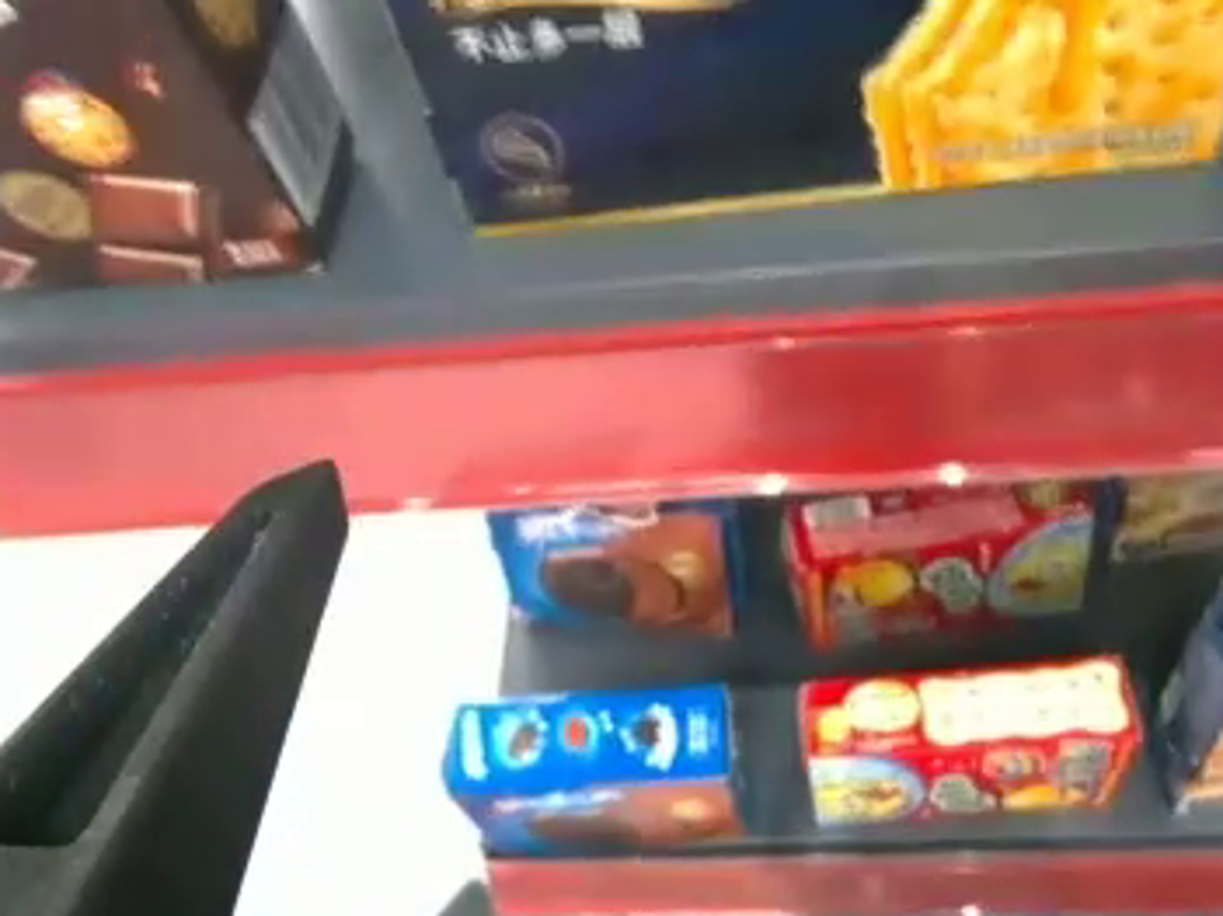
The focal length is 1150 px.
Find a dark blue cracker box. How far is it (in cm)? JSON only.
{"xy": [594, 771], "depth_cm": 51.1}
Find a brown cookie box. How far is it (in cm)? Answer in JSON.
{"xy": [64, 92], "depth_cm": 20.6}
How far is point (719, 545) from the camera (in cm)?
56.2
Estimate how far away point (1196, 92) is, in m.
0.21
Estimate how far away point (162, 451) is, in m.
0.25
